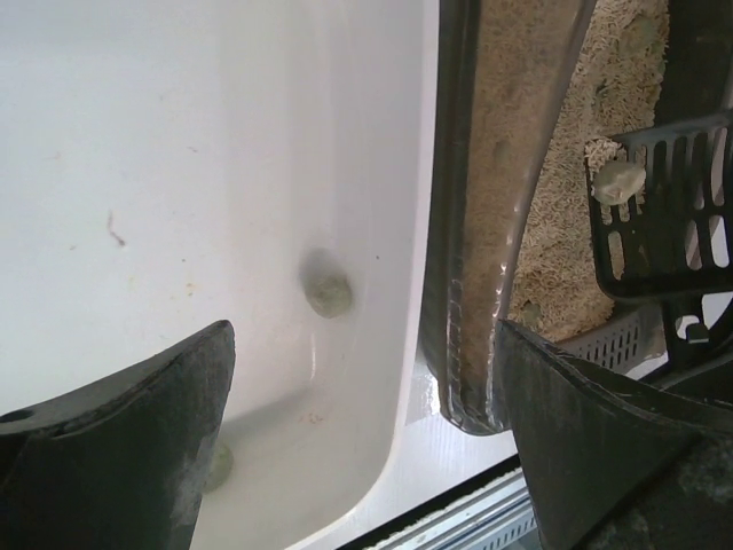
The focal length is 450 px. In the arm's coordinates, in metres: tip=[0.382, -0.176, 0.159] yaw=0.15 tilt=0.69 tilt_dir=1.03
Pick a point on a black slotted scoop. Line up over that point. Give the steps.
Black slotted scoop: at (655, 254)
Where the gripper would land: (256, 233)
Offset right in the image ~ 0.247 m
Offset up in the image ~ -0.025 m
Image right, in the arm's axes = (cos(yaw), sin(yaw)) = (cos(0.15), sin(0.15)) = (0.989, 0.149)
Image up, in the arm's axes = (-sin(yaw), cos(yaw)) = (-0.149, 0.989)
Move = offset right * image right + offset up * image up = 0.247 * (0.989, 0.149) + (-0.025) * (-0.149, 0.989) = (0.248, 0.012) m
New position = tip + move = (0.382, -0.176) + (0.248, 0.012) = (0.630, -0.164) m
Distance to move = sqrt(0.248**2 + 0.012**2) = 0.248 m
Lined up already (within 0.02 m)? 0.248 >= 0.02, so no
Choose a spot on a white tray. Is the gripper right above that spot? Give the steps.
White tray: at (230, 138)
Where the gripper would land: (256, 233)
Offset right in the image ~ -0.009 m
Offset up in the image ~ 0.056 m
Image right, in the arm's axes = (cos(yaw), sin(yaw)) = (cos(0.15), sin(0.15)) = (0.989, 0.149)
Image up, in the arm's axes = (-sin(yaw), cos(yaw)) = (-0.149, 0.989)
Move = offset right * image right + offset up * image up = -0.009 * (0.989, 0.149) + 0.056 * (-0.149, 0.989) = (-0.017, 0.054) m
New position = tip + move = (0.382, -0.176) + (-0.017, 0.054) = (0.365, -0.122) m
Distance to move = sqrt((-0.017)**2 + 0.054**2) = 0.057 m
Lined up (within 0.02 m)? 0.057 >= 0.02, so no
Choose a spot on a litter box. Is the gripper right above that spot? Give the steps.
Litter box: at (701, 28)
Where the gripper would land: (256, 233)
Offset right in the image ~ 0.339 m
Offset up in the image ~ 0.125 m
Image right, in the arm's axes = (cos(yaw), sin(yaw)) = (cos(0.15), sin(0.15)) = (0.989, 0.149)
Image up, in the arm's axes = (-sin(yaw), cos(yaw)) = (-0.149, 0.989)
Move = offset right * image right + offset up * image up = 0.339 * (0.989, 0.149) + 0.125 * (-0.149, 0.989) = (0.317, 0.174) m
New position = tip + move = (0.382, -0.176) + (0.317, 0.174) = (0.699, -0.002) m
Distance to move = sqrt(0.317**2 + 0.174**2) = 0.362 m
Lined up (within 0.02 m)? 0.362 >= 0.02, so no
